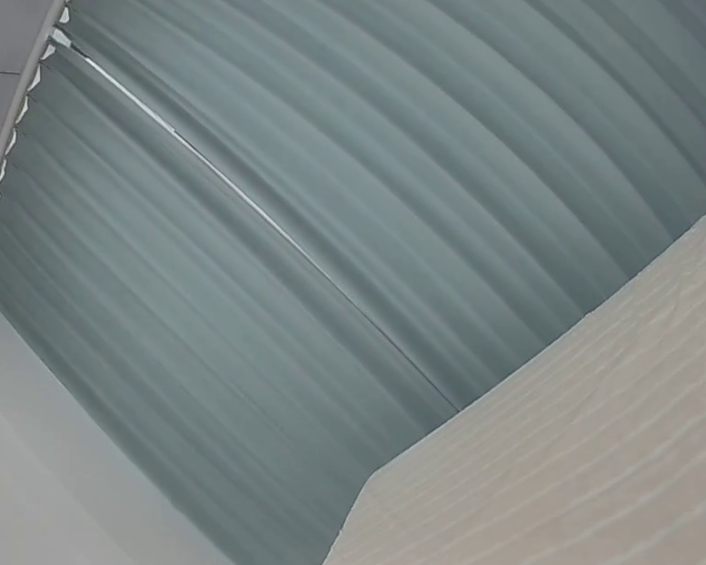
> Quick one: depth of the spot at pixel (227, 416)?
It's 208 centimeters away.
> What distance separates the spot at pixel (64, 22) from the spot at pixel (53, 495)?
241 centimeters
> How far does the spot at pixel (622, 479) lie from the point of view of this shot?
Close to 56 centimeters.
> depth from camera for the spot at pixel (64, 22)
Roughly 198 centimeters from the viewpoint.
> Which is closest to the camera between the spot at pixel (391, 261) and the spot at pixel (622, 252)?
The nearer one is the spot at pixel (622, 252).
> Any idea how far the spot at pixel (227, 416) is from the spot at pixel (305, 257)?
Close to 85 centimeters.
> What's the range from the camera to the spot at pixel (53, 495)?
Looks like 197 centimeters.
